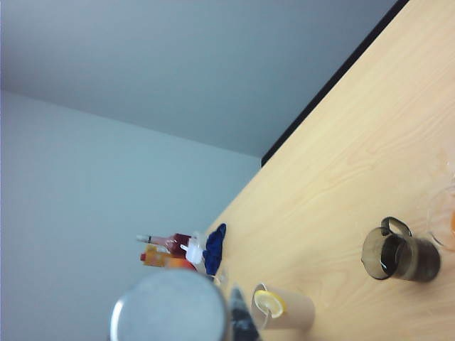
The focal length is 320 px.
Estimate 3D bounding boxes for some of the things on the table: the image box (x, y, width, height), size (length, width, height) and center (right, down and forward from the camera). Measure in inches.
- brown glass mug: [361, 217, 80, 65], [2.9, 2.1, 2.3], [8.2, 3.7, 15.0] in

